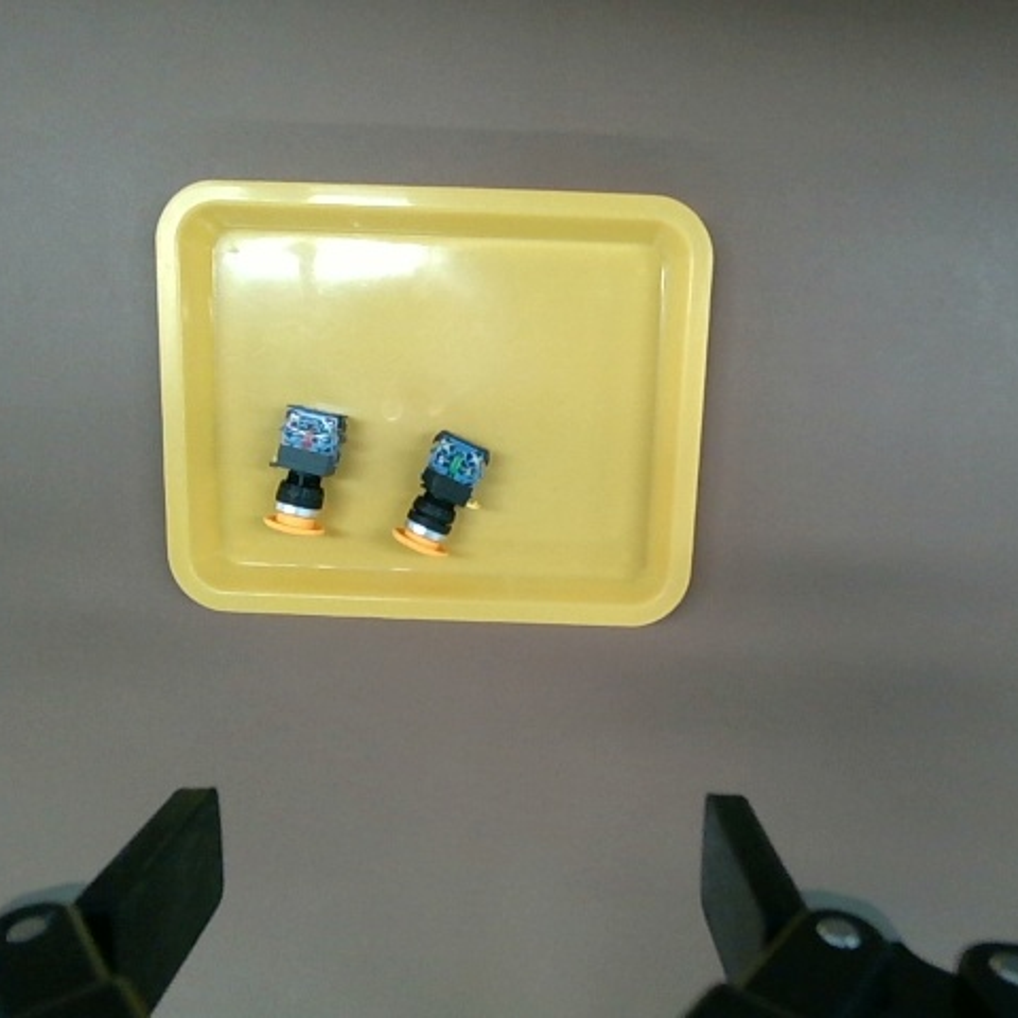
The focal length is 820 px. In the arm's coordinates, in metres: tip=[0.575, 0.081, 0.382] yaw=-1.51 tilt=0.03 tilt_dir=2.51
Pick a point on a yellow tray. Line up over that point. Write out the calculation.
Yellow tray: pixel (478, 295)
Going straight down, the gripper lands at: (515, 520)
Gap right in the picture: about -0.022 m
Gap up in the picture: about 0.145 m
Picture right, in the arm's axes = (cos(yaw), sin(yaw)) = (cos(-1.51), sin(-1.51)) = (0.061, -0.998)
Picture up, in the arm's axes = (-sin(yaw), cos(yaw)) = (0.998, 0.061)
Move = gap right * picture right + gap up * picture up = -0.022 * (0.061, -0.998) + 0.145 * (0.998, 0.061) = (0.143, 0.031) m
New position = tip + move = (0.575, 0.081) + (0.143, 0.031) = (0.718, 0.112) m
Distance to move = sqrt(0.143^2 + 0.031^2) = 0.146 m
Lined up already (within 0.02 m)? 0.146 >= 0.02, so no
